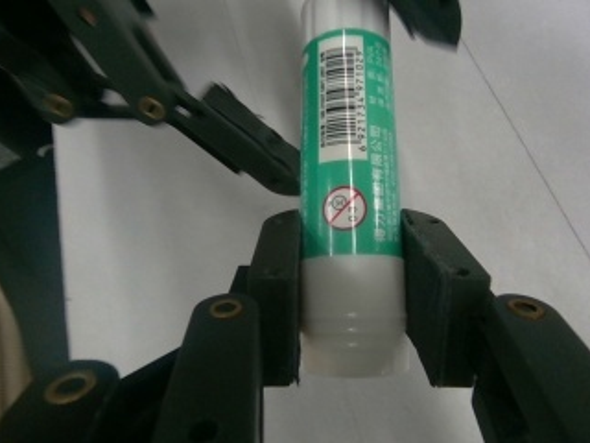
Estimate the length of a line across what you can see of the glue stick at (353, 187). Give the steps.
True size ≈ 2.0 cm
Edge pixels: (302, 188), (397, 187)
Size in the image = √((397 − 302)² + (188 − 187)²) = 95 px
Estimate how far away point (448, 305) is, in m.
0.067
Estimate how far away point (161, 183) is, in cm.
18.2
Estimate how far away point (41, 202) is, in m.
0.227
